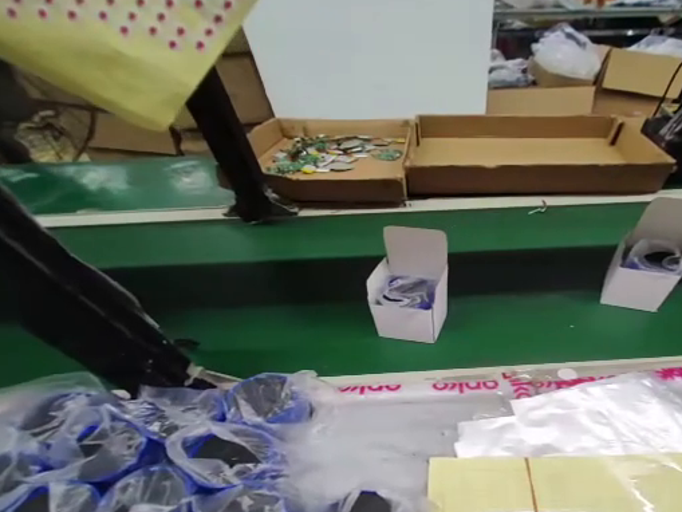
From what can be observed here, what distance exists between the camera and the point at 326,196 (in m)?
0.733

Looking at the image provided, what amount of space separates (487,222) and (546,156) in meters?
0.186

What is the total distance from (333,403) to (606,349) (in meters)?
0.432

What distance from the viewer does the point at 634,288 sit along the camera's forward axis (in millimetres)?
412

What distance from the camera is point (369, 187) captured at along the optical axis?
71.9 cm

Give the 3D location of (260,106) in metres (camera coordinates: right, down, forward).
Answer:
(-0.261, -0.692, 1.877)

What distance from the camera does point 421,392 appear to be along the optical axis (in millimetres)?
365

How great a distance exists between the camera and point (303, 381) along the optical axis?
349mm

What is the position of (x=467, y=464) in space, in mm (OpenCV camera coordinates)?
(96, 220, 286)

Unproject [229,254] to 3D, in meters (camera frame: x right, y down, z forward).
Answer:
(-0.175, 0.005, 0.768)

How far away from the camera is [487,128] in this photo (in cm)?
91.7

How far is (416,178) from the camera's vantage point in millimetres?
726

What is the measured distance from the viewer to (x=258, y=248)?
2.492 ft

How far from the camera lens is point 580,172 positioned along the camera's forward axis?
655 millimetres
